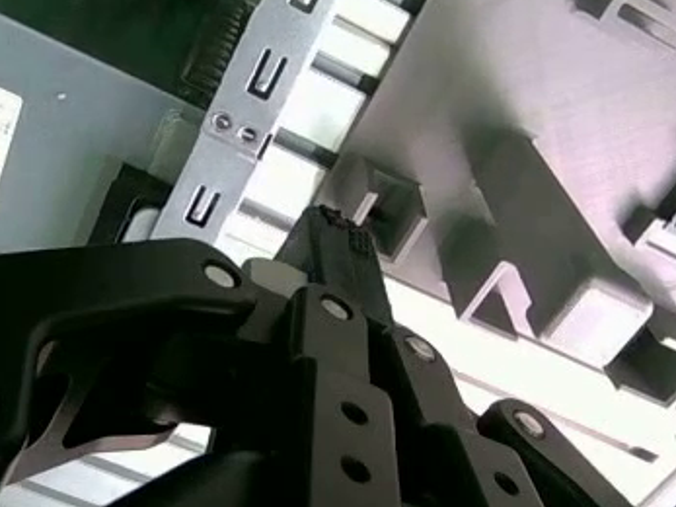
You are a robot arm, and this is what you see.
Of pixel <209, 47> and pixel <626, 123>, the camera is farther from pixel <626, 123>.
From the lens, pixel <279, 112> is about 7.3 inches away.
The range from the camera to pixel <108, 277> is 4.1 inches.
Between pixel <589, 500> and pixel <412, 342>, the distance is 1.5 inches.
The z-distance from the camera to pixel <76, 234> is 8.4 inches.
